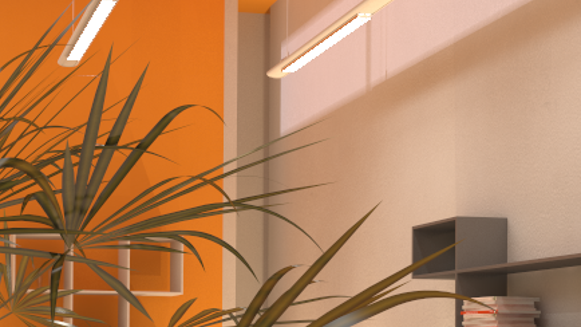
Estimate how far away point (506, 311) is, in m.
5.234
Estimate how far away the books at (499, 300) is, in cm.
524.6
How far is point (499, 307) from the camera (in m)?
5.246
